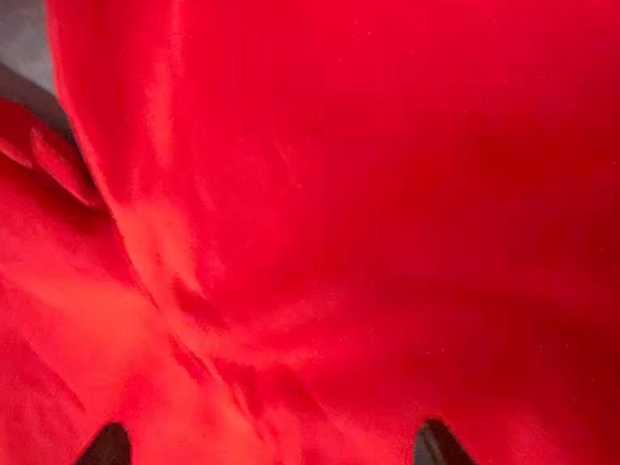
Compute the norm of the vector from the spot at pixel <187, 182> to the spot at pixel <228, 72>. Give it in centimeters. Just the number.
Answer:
3.8
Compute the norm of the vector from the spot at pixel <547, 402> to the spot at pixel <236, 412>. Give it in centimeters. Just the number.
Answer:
8.8
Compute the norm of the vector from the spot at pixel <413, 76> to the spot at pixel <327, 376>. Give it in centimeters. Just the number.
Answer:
8.7
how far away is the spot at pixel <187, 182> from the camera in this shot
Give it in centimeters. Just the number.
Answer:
17.6
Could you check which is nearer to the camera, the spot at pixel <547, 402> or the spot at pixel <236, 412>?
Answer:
spot at pixel <547, 402>
